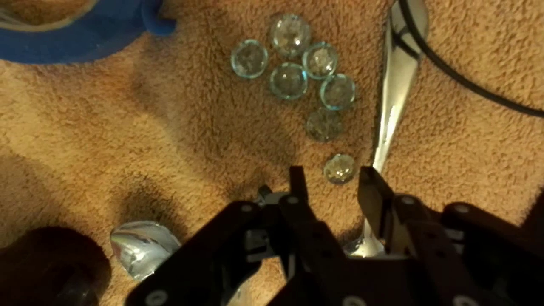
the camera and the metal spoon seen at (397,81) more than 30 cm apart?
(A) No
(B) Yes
A
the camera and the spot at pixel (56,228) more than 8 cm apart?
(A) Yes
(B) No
A
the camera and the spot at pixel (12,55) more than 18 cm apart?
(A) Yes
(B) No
B
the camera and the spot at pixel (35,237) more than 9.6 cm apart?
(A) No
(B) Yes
B
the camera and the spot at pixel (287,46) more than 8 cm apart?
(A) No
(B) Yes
B
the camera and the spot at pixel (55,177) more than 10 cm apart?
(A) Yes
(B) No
A
